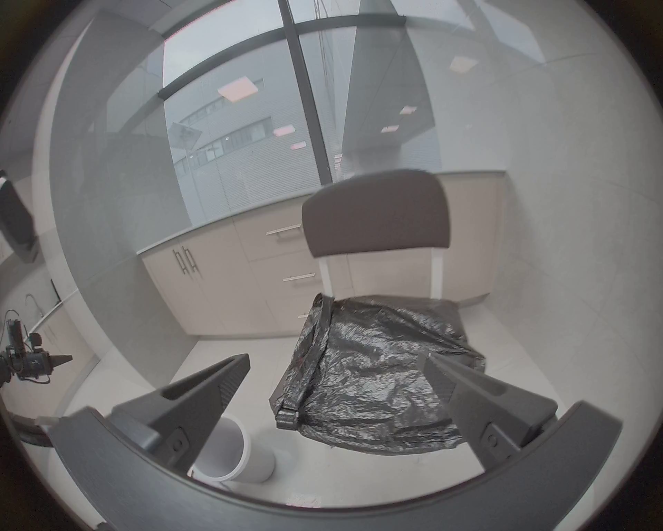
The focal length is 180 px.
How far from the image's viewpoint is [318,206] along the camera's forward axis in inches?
18.06

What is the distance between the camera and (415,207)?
1.233 feet

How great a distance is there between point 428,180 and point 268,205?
0.56 meters

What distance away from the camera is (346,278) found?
79.5cm

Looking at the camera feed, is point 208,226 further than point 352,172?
No

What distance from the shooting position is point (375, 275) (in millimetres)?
780

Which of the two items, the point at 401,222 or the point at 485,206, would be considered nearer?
the point at 401,222

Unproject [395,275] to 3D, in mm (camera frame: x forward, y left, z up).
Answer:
(777, -292, -43)

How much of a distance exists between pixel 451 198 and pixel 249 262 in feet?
2.97

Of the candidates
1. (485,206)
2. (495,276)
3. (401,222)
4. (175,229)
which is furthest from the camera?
(175,229)

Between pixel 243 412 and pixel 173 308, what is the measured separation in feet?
2.70

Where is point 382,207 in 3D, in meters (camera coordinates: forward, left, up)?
(0.404, -0.123, 0.135)

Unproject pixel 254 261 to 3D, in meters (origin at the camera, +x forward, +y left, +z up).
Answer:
(0.777, 0.346, 0.016)

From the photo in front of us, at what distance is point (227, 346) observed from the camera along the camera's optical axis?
105.9cm

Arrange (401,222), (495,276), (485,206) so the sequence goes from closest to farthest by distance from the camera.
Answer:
(401,222)
(485,206)
(495,276)

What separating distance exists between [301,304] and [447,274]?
725mm

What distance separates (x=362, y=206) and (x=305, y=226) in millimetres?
166

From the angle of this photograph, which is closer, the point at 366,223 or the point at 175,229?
the point at 366,223

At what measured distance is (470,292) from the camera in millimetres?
802

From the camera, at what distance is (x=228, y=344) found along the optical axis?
1080mm

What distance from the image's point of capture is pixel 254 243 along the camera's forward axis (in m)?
0.74

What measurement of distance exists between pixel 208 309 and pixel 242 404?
1.871 feet

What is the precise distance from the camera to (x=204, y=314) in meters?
0.95
